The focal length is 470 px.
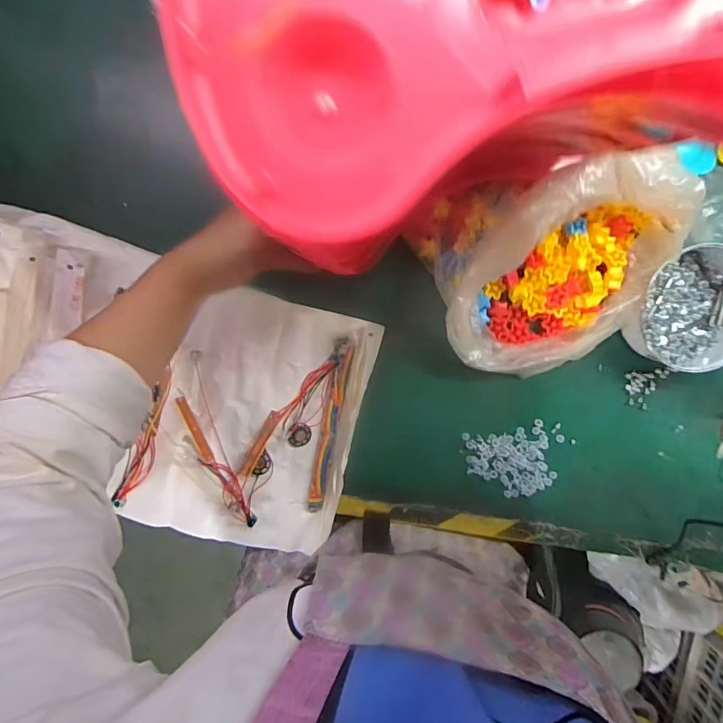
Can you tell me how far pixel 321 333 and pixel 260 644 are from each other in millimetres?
344

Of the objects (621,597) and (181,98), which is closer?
(181,98)

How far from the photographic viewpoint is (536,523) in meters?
0.608

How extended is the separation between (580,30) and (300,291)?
0.362 m

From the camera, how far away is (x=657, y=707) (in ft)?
3.391

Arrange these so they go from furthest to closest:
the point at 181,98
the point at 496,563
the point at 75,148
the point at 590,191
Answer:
the point at 496,563 > the point at 75,148 > the point at 590,191 > the point at 181,98

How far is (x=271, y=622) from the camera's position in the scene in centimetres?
26.1

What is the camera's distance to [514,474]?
1.958ft

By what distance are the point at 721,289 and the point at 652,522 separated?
30.9cm

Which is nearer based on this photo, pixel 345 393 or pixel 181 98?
pixel 181 98

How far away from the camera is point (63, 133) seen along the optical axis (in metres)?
0.493

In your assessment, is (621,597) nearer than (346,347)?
No

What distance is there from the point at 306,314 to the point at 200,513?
0.260 meters

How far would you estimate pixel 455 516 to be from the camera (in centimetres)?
59.8

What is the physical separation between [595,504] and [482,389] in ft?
0.741

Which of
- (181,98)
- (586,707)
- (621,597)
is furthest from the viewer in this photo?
(621,597)

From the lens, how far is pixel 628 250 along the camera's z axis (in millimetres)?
540

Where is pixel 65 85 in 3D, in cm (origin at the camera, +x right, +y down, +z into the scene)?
(-30.3, -28.2, 48.1)

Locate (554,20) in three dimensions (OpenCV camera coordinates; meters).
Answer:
(0.083, -0.146, 0.201)

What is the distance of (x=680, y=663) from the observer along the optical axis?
3.315ft

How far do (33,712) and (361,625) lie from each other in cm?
14.9

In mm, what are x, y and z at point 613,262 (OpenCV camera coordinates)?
(286, -113, 533)

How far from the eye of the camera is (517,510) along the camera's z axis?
1.990 feet
